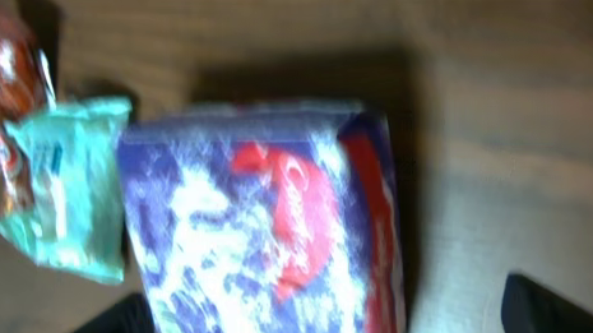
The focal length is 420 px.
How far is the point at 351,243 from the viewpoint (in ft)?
0.465

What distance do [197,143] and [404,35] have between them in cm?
9.6

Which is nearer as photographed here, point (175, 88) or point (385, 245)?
point (385, 245)

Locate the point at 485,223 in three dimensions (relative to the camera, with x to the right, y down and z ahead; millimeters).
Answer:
(81, 25, 173)

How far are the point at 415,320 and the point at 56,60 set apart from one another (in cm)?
27.0

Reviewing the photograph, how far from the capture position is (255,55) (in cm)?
20.6

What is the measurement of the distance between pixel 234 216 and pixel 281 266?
0.026 m

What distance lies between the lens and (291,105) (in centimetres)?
19.2

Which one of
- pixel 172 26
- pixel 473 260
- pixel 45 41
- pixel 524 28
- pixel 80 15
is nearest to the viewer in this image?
pixel 524 28

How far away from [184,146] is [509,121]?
5.07 inches

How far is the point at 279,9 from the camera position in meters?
0.194

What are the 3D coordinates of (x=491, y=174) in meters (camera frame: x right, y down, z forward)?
(0.081, 0.003, 0.167)

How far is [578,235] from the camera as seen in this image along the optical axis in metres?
0.157

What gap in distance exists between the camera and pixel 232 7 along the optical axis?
0.206 meters

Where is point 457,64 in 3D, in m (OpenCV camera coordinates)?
(0.065, -0.041, 0.164)

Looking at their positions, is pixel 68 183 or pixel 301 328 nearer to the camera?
pixel 301 328

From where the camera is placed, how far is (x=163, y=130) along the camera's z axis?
0.563ft

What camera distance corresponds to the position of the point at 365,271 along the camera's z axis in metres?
0.145

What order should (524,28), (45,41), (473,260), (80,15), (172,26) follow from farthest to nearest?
(45,41) → (80,15) → (172,26) → (473,260) → (524,28)

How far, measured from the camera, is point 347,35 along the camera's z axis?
182 mm

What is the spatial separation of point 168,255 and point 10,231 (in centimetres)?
14.5

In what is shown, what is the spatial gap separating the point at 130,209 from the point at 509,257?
16.6 centimetres

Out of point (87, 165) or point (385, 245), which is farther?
point (87, 165)
